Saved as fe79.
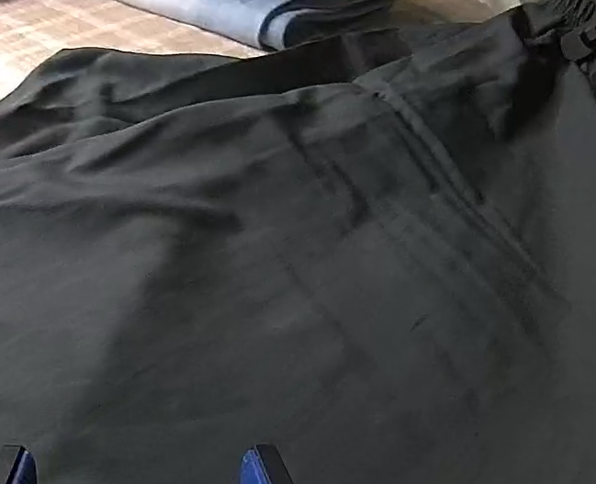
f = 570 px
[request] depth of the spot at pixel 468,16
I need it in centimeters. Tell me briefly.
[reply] Somewhere near 57.7 centimetres.
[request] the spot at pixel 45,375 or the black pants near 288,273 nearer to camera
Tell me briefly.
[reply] Going with the spot at pixel 45,375.
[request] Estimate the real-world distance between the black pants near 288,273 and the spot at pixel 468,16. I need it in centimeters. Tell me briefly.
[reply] ~50.5 centimetres
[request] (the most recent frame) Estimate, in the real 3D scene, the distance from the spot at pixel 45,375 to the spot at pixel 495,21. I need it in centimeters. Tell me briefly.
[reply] Close to 35.8 centimetres.
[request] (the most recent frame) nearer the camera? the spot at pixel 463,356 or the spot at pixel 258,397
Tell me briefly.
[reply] The spot at pixel 258,397 is nearer the lens.
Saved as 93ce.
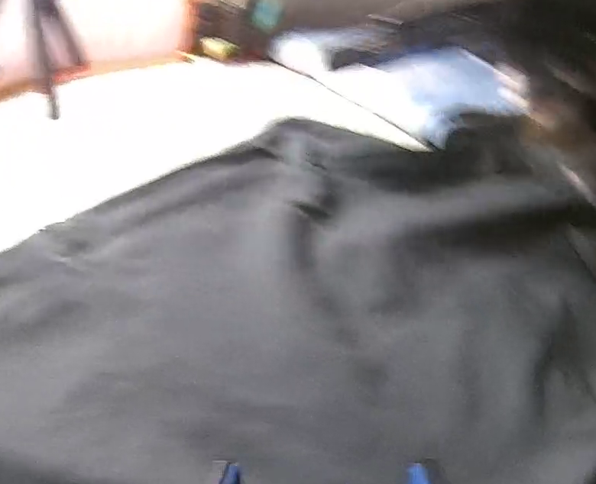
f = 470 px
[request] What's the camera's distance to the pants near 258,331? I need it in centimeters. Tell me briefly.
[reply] Depth: 19.6 centimetres.
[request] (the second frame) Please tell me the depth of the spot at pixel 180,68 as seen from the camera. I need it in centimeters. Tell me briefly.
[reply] About 47.1 centimetres from the camera.
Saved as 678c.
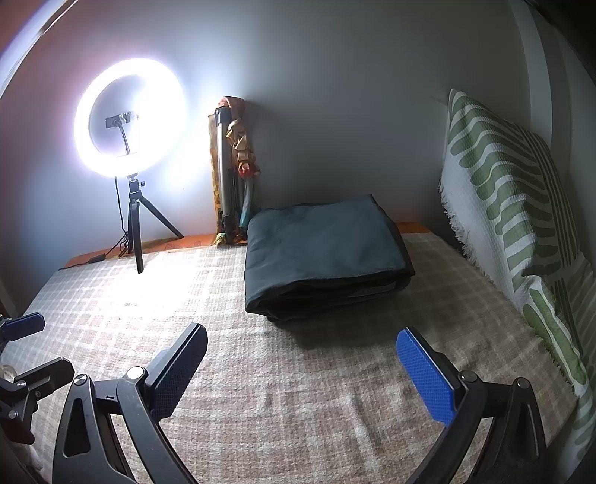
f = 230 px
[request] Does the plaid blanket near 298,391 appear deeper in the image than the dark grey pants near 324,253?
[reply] no
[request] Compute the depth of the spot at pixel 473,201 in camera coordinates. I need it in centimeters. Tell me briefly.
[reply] That's 40.4 centimetres.
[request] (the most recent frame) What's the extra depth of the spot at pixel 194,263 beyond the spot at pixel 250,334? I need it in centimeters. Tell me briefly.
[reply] It's 14.5 centimetres farther away.
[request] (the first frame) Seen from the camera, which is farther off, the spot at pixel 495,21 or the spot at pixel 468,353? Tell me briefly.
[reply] The spot at pixel 495,21 is more distant.
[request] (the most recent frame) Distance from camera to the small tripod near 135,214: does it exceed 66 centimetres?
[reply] no
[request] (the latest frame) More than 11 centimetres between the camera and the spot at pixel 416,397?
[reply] yes
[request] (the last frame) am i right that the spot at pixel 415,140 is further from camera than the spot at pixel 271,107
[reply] yes
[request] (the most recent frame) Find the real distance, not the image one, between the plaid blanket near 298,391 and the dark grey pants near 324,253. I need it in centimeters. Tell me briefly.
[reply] Roughly 18.9 centimetres.
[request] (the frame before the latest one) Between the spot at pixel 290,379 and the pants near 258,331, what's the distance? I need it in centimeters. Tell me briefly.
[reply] That's roughly 2.6 centimetres.
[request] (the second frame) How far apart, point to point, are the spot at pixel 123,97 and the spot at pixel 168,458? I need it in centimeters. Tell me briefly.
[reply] Around 34.1 centimetres, point to point.
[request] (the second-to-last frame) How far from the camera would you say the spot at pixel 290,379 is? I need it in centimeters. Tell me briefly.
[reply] I'd say 18.1 centimetres.
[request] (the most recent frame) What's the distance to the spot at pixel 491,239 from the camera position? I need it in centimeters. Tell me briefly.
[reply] 37.8 centimetres from the camera.
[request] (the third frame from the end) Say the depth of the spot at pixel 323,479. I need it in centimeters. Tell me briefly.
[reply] It's 14.3 centimetres away.
